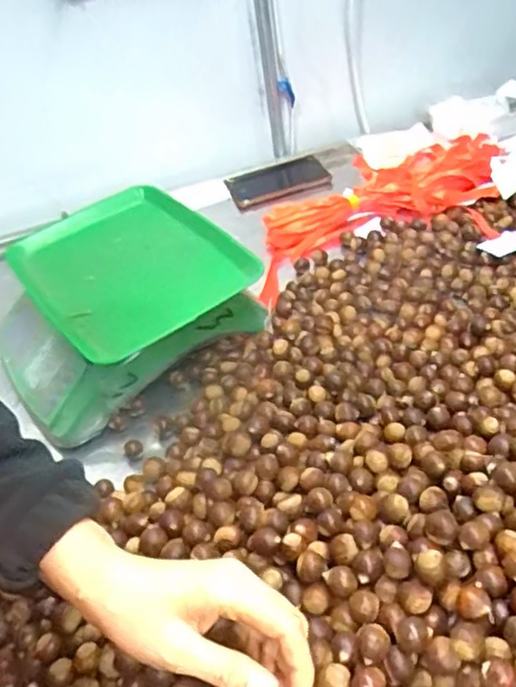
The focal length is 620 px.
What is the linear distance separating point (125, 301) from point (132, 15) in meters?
0.41

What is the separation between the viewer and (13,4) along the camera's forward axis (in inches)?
30.69

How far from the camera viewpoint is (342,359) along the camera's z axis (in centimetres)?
69.5

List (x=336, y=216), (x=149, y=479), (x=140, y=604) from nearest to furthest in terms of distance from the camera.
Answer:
(x=140, y=604) < (x=149, y=479) < (x=336, y=216)

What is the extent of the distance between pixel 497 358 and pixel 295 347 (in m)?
0.22

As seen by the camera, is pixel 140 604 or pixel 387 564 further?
pixel 387 564

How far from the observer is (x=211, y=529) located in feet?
1.76

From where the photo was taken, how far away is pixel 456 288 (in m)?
0.75

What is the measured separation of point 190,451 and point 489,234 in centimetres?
48.8

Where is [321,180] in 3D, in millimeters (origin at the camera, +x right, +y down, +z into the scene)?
(100, -258, 960)

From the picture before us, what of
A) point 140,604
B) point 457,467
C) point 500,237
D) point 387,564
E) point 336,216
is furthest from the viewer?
point 336,216

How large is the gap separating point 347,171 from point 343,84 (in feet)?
0.45

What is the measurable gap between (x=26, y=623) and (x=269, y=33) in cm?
78.8

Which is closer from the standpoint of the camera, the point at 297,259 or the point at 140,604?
the point at 140,604

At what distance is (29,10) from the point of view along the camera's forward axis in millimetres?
788

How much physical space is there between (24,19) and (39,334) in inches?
16.50

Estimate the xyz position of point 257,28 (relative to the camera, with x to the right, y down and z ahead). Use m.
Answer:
(-0.001, -0.449, 0.863)

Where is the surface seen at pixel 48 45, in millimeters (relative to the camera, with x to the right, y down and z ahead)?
(-280, -399, 822)

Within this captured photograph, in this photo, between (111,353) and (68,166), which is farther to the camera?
(68,166)

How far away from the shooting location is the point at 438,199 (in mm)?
856

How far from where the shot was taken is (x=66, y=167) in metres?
0.92

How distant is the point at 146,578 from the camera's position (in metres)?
0.38

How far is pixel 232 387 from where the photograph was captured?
2.256 ft
